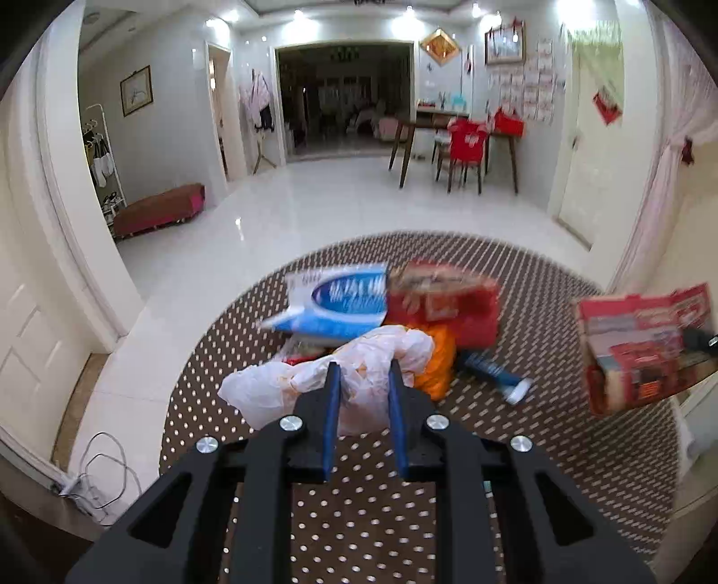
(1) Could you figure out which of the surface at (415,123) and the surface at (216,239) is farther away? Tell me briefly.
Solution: The more distant is the surface at (415,123).
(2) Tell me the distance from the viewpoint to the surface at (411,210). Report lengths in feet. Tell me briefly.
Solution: 7.9 feet or so.
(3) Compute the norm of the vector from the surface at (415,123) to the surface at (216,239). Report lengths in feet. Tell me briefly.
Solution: About 7.6 feet.
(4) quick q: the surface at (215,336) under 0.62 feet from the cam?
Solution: No.
